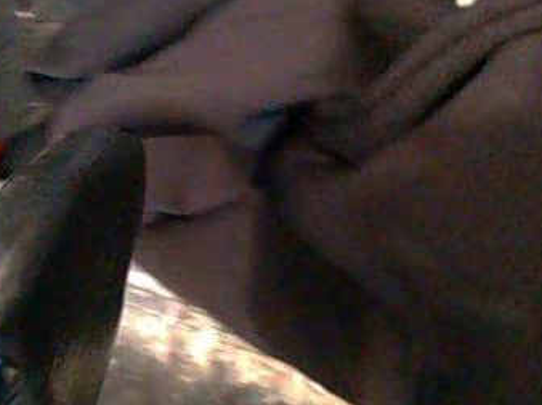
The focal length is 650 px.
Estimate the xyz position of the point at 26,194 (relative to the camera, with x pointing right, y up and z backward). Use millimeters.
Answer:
(-27, 1, -72)

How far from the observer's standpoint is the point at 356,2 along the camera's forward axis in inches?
4.85

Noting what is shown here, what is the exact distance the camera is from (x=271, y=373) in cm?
12.1

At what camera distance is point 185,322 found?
12.8 centimetres

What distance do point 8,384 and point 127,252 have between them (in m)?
0.035

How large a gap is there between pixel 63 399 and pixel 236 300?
0.185 ft

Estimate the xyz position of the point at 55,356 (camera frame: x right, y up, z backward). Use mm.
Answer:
(-22, -15, -66)

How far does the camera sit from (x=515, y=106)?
9.1 centimetres

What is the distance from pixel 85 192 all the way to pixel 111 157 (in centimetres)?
1.1

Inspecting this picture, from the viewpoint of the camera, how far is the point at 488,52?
96mm

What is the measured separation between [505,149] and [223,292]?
0.059 metres

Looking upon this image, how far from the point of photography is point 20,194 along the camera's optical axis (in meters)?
0.072

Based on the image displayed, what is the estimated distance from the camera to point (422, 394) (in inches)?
3.99

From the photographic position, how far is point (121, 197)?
8.8cm

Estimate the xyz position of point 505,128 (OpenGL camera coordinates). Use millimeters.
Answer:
(33, 10, -90)

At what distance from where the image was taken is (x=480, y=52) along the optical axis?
9.6 centimetres

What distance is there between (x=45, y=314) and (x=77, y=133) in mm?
35
